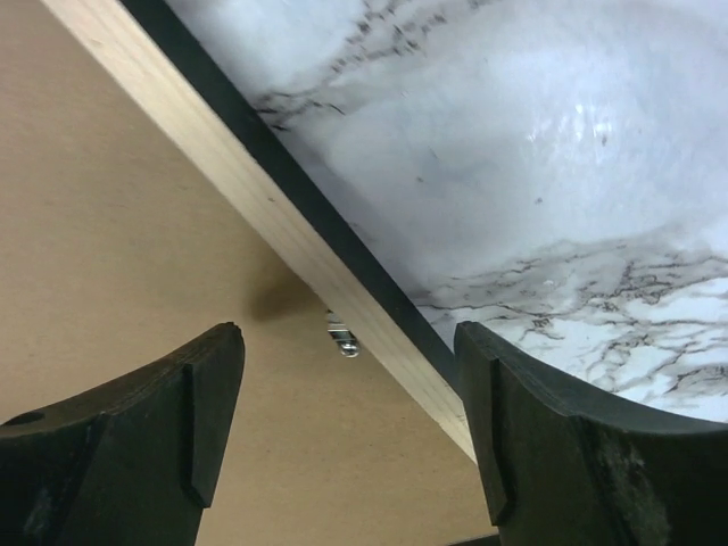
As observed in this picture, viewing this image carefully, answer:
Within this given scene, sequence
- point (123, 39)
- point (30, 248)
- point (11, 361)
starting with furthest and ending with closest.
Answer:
point (11, 361) > point (30, 248) > point (123, 39)

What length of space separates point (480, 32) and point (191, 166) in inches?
3.44

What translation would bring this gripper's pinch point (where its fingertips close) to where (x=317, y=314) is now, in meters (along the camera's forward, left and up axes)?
(0.008, 0.011, 0.006)

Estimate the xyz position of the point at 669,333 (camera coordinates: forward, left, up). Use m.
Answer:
(0.159, -0.109, -0.021)

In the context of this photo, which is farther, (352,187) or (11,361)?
(11,361)

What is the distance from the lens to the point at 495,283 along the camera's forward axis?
155 millimetres

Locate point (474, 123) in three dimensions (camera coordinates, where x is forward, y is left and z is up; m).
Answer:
(0.125, -0.030, 0.043)

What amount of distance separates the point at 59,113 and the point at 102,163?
1.7 centimetres

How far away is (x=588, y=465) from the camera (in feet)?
0.189

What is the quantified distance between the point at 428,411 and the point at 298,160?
102 mm

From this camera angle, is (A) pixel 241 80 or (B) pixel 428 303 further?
(B) pixel 428 303

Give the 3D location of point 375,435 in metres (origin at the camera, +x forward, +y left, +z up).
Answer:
(0.191, -0.004, -0.068)

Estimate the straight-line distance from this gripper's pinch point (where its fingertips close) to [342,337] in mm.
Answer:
11

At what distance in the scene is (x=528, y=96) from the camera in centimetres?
11.9

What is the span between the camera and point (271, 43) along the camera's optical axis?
0.118 meters

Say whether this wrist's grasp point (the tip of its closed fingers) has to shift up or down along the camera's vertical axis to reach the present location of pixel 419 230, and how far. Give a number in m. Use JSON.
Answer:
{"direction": "up", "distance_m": 0.034}

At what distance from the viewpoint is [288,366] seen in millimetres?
172

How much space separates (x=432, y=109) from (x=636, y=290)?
93 millimetres

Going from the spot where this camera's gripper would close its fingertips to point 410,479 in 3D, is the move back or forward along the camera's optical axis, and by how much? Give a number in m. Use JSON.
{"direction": "forward", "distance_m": 0.058}

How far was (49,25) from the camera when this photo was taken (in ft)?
0.371

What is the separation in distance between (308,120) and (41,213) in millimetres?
94

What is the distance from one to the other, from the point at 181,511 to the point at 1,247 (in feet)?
0.400

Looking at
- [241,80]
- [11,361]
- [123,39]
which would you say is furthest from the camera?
[11,361]

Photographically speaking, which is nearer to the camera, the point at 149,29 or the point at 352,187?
the point at 149,29

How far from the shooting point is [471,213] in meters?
0.141

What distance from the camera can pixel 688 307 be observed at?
0.152m

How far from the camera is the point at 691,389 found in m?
0.174
